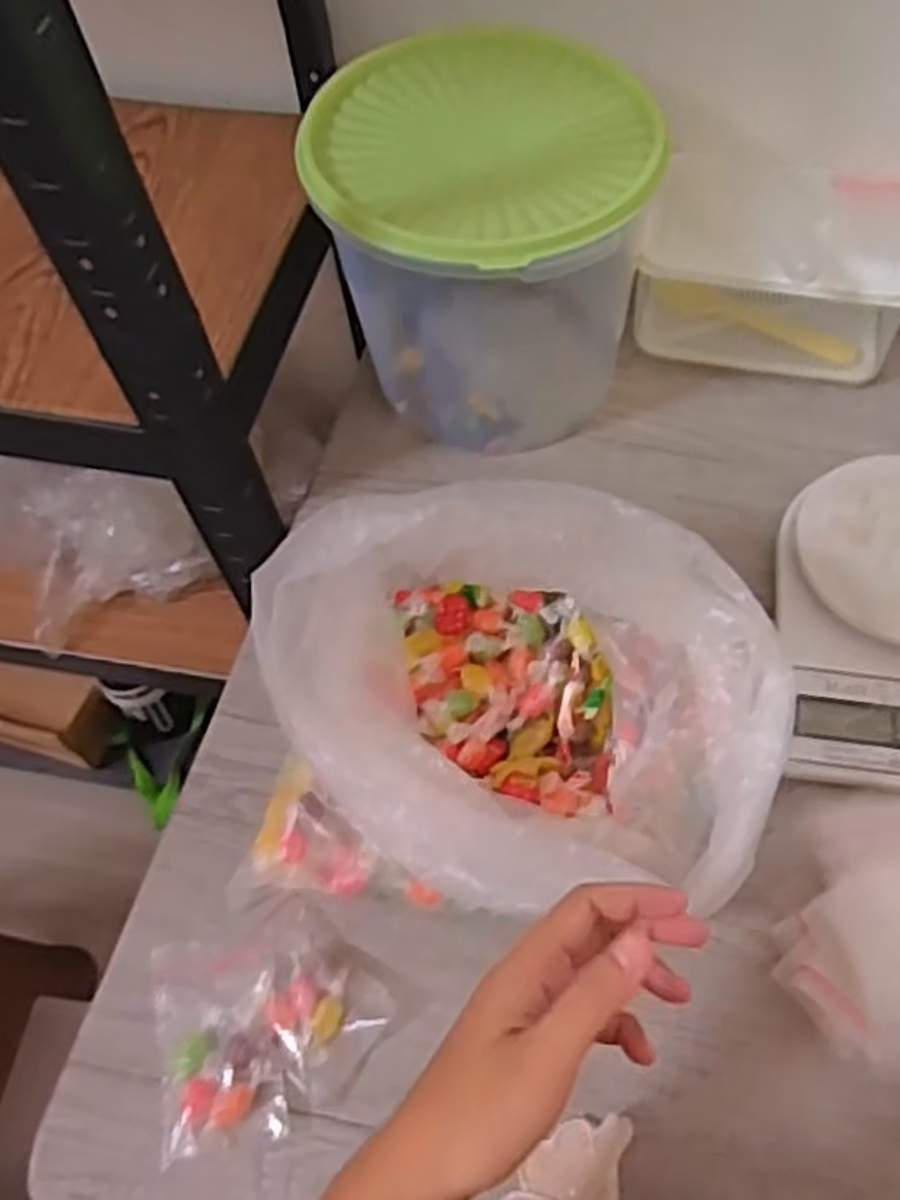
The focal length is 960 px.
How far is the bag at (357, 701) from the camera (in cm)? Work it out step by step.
Endpoints: (262, 678), (792, 681)
Real size ~ 25.2 cm
Size in pixels = sqrt((792 - 262)**2 + (681 - 678)**2) = 530 px
Depth = focal length * real size / size in pixels = 960 * 25.2 / 530 = 45.6 cm
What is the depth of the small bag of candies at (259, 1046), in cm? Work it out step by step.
Endpoints: (280, 902), (278, 1142)
Real size ~ 11.6 cm
Size in pixels = sqrt((280 - 278)**2 + (1142 - 902)**2) = 240 px
Depth = focal length * real size / size in pixels = 960 * 11.6 / 240 = 46.4 cm
